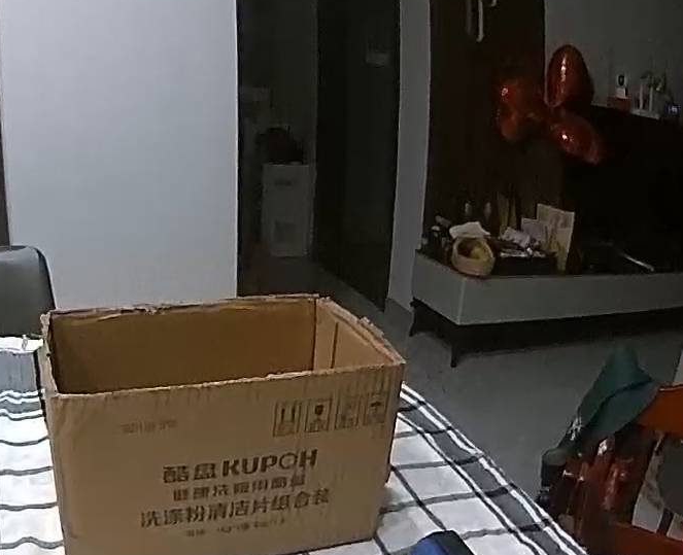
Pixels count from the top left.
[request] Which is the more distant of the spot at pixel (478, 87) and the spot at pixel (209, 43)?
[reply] the spot at pixel (478, 87)
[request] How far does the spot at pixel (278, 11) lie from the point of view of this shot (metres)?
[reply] about 3.72 meters
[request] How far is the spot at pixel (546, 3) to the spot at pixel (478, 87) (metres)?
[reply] about 0.64 meters
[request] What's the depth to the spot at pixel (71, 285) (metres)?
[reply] about 1.50 meters
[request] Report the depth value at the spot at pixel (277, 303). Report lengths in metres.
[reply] about 0.52 meters
